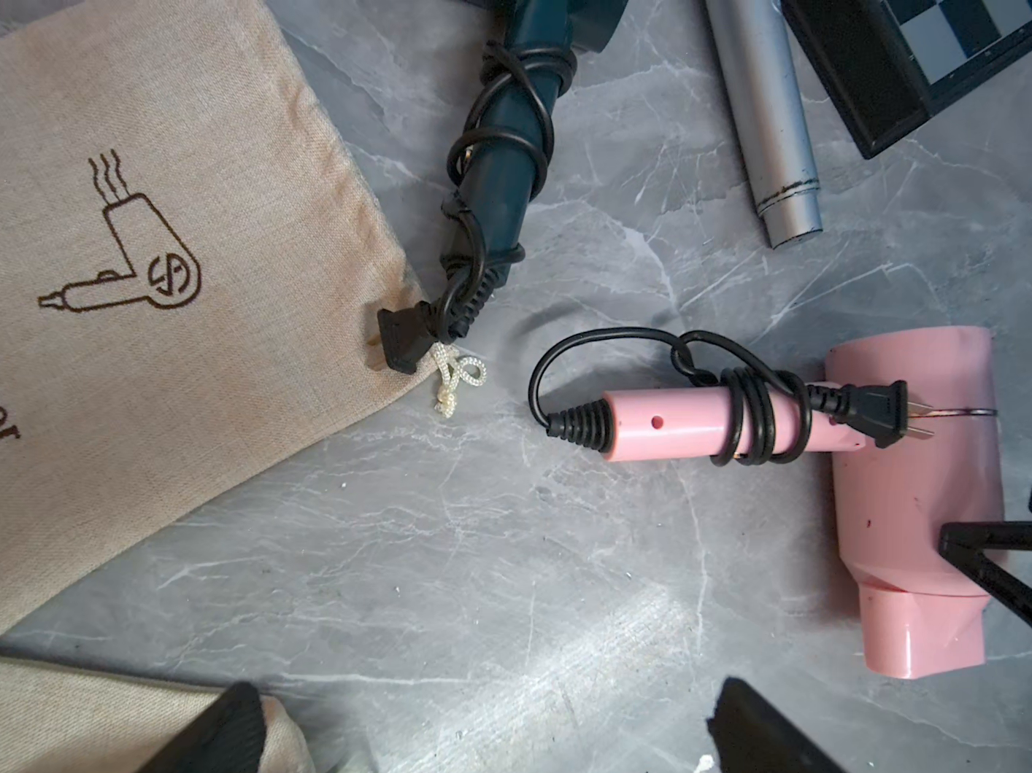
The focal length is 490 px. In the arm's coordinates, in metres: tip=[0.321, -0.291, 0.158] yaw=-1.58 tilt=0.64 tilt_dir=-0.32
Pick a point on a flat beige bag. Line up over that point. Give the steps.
Flat beige bag: pixel (33, 303)
Where the gripper would land: (424, 587)
Offset right in the image ≈ -0.165 m
Offset up in the image ≈ 0.114 m
Image right, in the arm's axes = (cos(yaw), sin(yaw)) = (cos(-1.58), sin(-1.58)) = (-0.009, -1.000)
Image up, in the arm's axes = (-sin(yaw), cos(yaw)) = (1.000, -0.009)
Move = offset right × image right + offset up × image up = -0.165 × (-0.009, -1.000) + 0.114 × (1.000, -0.009) = (0.115, 0.164) m
Target = tip + move = (0.321, -0.291) + (0.115, 0.164) = (0.436, -0.127) m
Length of the move = √(0.115² + 0.164²) = 0.200 m
Lined up to begin with (within 0.02 m)? 0.200 ≥ 0.02, so no
